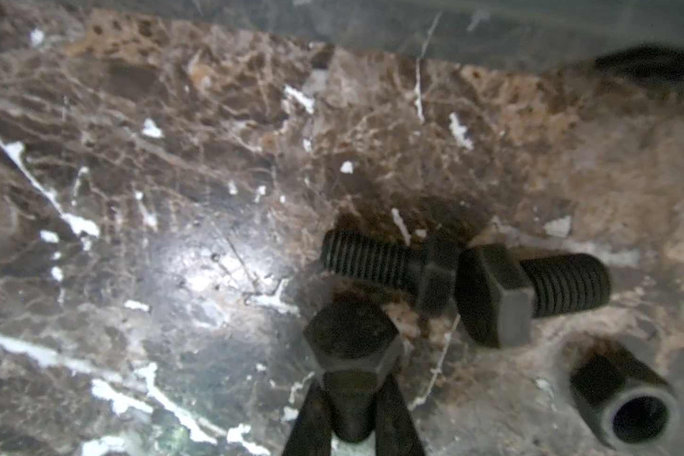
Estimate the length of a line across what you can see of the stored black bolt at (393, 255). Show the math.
Physical size ≈ 2.9 cm
Opposite edges: (340, 230), (454, 284)
Apparent size = √((454 − 340)² + (284 − 230)²) = 126 px
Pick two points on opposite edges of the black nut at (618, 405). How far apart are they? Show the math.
Physical size ≈ 2.2 cm
Opposite edges: (592, 431), (654, 372)
Apparent size = √((654 − 592)² + (431 − 372)²) = 86 px
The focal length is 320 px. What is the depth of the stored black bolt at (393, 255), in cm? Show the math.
Depth = focal length × physical size ÷ apparent size = 320 × 2.9 ÷ 126 = 7.4 cm
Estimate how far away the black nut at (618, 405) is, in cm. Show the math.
Depth = focal length × physical size ÷ apparent size = 320 × 2.2 ÷ 86 = 8.2 cm
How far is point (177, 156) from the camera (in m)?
0.084
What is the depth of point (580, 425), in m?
0.099
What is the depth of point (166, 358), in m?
0.097
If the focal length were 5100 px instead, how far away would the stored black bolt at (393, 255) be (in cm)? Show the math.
Depth = focal length × physical size ÷ apparent size = 5100 × 2.9 ÷ 126 = 117.4 cm
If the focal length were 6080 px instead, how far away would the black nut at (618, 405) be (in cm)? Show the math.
Depth = focal length × physical size ÷ apparent size = 6080 × 2.2 ÷ 86 = 155.5 cm
